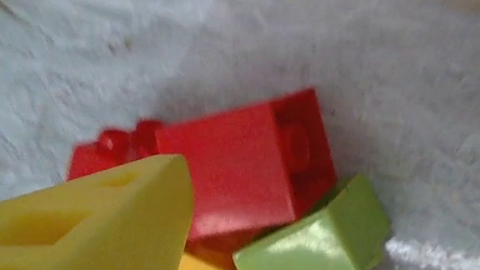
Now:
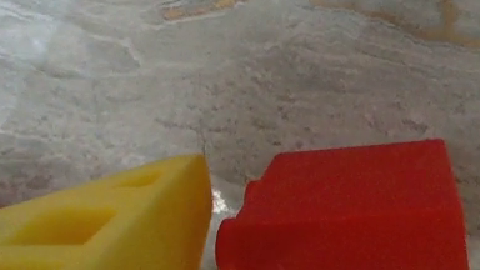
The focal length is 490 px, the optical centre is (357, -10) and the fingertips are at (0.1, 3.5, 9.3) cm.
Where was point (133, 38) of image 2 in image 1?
[261, 10]
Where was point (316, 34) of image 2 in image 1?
[384, 7]
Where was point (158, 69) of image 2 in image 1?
[276, 31]
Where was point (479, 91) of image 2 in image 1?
out of view
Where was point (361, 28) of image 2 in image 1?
[415, 2]
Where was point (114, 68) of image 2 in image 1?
[248, 30]
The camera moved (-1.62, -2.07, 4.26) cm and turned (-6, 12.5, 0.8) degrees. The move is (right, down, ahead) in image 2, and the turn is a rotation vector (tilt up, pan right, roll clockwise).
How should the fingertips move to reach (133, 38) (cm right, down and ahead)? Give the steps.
Match in image 1: (261, 10)
Lens distortion: small
Corrected for the turn = (261, 10) rotated by (6, -12.5, -0.8) degrees = (143, -40)
Parallax in y = -40 - 38 = -78 px
Pixels from centre = -40 - (-10) = -30 px
Depth = (focal length · move down - pixels from centre · move ahead) / parallax = (490 · (-2.07) - (-30) · 4.26) / (-78) = (-1014.3 - (-127.8)) / (-78) = -886.5 / (-78) = 11.4 cm
Right of the camera = (x - centre x) · depth / focal length = (133 - 357) · 11.4 / 490 = -5.2 cm
Down from the camera = (y - centre y) · depth / focal length = (38 - (-10)) · 11.4 / 490 = 1.1 cm
Offset = (right, down, depth) - fingertips = (-5.2, 1.1, 11.4) - (0.1, 3.5, 9.3) = (-5.3, -2.4, 2.1) cm
If I closed now, would that point be between the fingertips? no
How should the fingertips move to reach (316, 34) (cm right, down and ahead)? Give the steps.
Match in image 1: (384, 7)
Lens distortion: small
Corrected for the turn = (384, 7) rotated by (6, -12.5, -0.8) degrees = (276, -44)
Parallax in y = -44 - 34 = -78 px
Pixels from centre = -44 - (-10) = -34 px
Depth = (focal length · move down - pixels from centre · move ahead) / parallax = (490 · (-2.07) - (-34) · 4.26) / (-78) = (-1014.3 - (-144.84)) / (-78) = -869.46 / (-78) = 11.1 cm
Right of the camera = (x - centre x) · depth / focal length = (316 - 357) · 11.1 / 490 = -0.9 cm
Down from the camera = (y - centre y) · depth / focal length = (34 - (-10)) · 11.1 / 490 = 1.0 cm
Offset = (right, down, depth) - fingertips = (-0.9, 1.0, 11.1) - (0.1, 3.5, 9.3) = (-1.0, -2.5, 1.8) cm
If I closed now, would that point be between the fingertips? no
